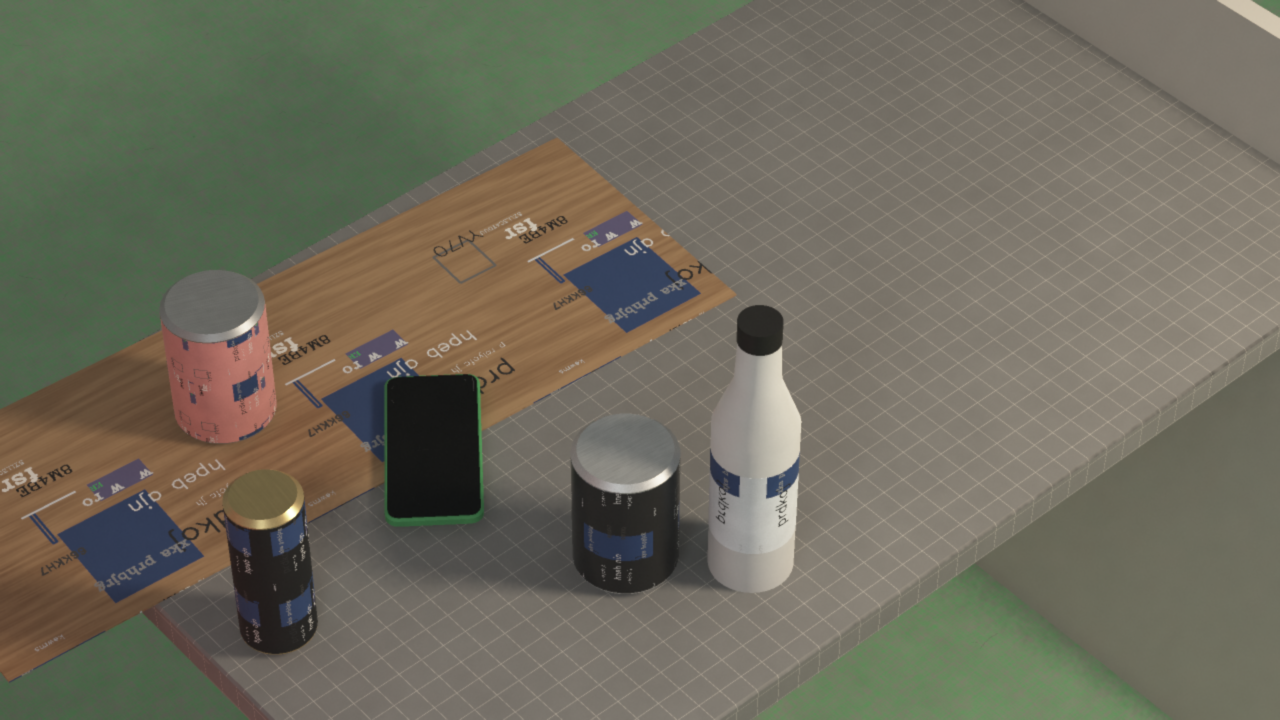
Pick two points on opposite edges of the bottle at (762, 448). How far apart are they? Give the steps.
Physical span ≈ 5.9 cm
Opposite edges: (710, 447), (799, 450)
Span in pixels = √((799 − 710)² + (450 − 447)²) = 89 px
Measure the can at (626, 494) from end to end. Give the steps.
Physical span ≈ 12.5 cm
Opposite edges: (626, 414), (626, 593)
Span in pixels = 593 − 414 = 179 px
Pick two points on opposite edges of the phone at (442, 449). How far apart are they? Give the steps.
Physical span ≈ 6.9 cm
Opposite edges: (384, 451), (481, 448)
Span in pixels = √((481 − 384)² + (451 − 448)²) = 97 px
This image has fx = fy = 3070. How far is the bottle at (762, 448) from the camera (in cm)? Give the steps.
Distance = focal length × physical span / span in pixels = 3070 × 5.9 / 89 = 203.5 cm
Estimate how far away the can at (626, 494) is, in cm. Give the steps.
Distance = focal length × physical span / span in pixels = 3070 × 12.5 / 179 = 214.4 cm
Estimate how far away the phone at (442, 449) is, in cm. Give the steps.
Distance = focal length × physical span / span in pixels = 3070 × 6.9 / 97 = 218.4 cm
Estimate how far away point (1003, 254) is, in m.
2.360
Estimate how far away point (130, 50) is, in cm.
364.1
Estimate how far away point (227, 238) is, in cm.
340.5
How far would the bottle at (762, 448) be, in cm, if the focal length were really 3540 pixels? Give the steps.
Distance = focal length × physical span / span in pixels = 3540 × 5.9 / 89 = 234.7 cm
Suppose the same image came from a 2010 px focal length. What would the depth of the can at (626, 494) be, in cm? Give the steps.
Distance = focal length × physical span / span in pixels = 2010 × 12.5 / 179 = 140.4 cm
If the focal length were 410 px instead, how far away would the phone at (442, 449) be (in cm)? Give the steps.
Distance = focal length × physical span / span in pixels = 410 × 6.9 / 97 = 29.2 cm
